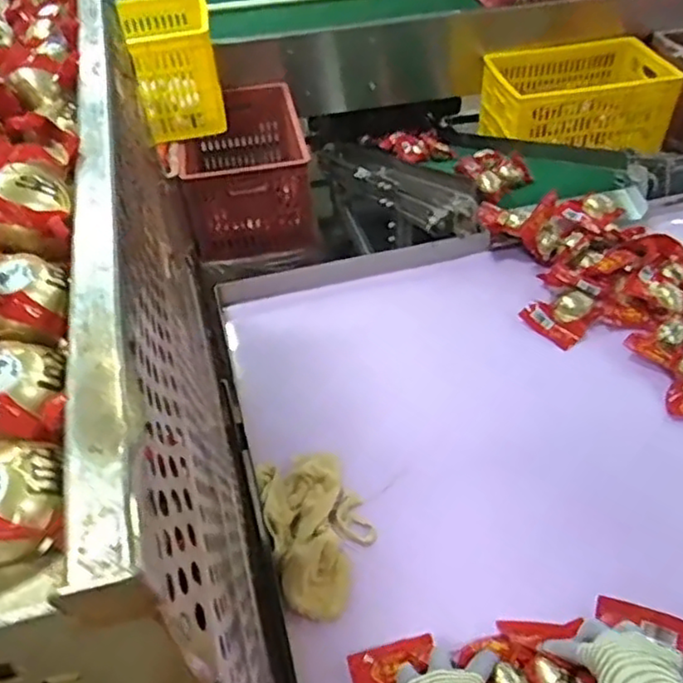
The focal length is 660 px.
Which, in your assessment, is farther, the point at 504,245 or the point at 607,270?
the point at 504,245

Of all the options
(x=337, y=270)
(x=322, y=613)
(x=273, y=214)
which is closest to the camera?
(x=322, y=613)

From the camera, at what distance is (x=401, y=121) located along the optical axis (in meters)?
2.412

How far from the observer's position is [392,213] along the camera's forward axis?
64.87 inches

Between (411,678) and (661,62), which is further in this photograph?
(661,62)

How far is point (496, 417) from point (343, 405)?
0.246 metres

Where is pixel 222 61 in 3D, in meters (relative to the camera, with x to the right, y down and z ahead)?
(-0.368, -0.865, 2.064)

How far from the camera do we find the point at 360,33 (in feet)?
6.476

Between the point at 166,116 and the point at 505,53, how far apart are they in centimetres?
112.1

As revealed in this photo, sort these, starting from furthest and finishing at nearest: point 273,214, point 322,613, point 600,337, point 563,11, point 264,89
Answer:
point 563,11
point 264,89
point 273,214
point 600,337
point 322,613

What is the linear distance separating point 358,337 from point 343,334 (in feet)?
0.080

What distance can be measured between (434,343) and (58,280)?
2.832ft

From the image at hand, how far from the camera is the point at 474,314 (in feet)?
3.634

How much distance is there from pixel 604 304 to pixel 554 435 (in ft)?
0.779

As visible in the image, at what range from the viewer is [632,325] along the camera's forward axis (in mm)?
1086

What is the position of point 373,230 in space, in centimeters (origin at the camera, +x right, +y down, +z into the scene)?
(10.5, -36.9, 221.6)

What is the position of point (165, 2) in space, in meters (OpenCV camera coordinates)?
(-0.452, -0.870, 1.714)

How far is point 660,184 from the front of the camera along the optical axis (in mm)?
1372

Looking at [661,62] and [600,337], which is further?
[661,62]

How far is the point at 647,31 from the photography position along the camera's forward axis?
7.440 feet

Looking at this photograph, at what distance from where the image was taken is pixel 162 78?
161.2cm

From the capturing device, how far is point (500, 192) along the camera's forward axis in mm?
1235

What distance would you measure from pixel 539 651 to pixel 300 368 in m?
0.584
